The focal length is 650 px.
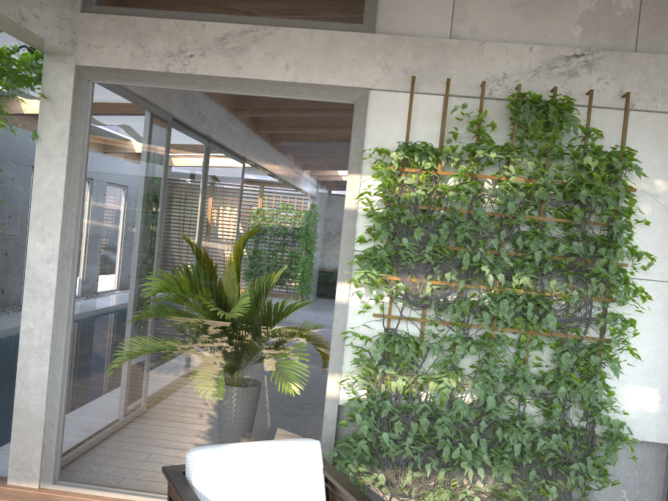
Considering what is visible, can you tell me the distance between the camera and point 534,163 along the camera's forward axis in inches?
141

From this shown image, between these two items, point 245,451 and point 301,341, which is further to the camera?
point 301,341

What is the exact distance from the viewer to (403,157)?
374 cm

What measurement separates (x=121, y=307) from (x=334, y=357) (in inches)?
54.0

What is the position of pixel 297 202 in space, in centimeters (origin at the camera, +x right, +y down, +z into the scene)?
(-22, -29, 396)

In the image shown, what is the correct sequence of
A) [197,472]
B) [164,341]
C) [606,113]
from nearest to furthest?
[197,472], [606,113], [164,341]

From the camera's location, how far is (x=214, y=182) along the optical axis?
4.00 m

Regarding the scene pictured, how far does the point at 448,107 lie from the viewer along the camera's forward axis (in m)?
3.84

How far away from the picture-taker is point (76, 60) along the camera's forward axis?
158 inches

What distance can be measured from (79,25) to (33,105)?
21.5 ft

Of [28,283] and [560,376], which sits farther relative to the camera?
[28,283]

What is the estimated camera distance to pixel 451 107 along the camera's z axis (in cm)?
384

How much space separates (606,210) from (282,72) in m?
2.03

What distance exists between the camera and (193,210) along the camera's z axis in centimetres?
402

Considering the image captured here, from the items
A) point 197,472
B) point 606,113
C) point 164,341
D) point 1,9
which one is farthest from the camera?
point 164,341

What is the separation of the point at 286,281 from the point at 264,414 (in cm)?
83

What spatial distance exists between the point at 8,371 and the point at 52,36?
476cm

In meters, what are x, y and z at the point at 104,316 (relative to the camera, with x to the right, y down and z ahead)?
(-1.44, 0.41, 4.07)

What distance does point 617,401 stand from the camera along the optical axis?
3.68m

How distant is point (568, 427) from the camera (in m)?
3.66

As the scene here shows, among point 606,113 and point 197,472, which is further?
point 606,113

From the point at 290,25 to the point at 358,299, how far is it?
5.57ft

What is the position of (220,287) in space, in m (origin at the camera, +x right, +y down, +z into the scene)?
(-0.70, 0.23, 4.01)
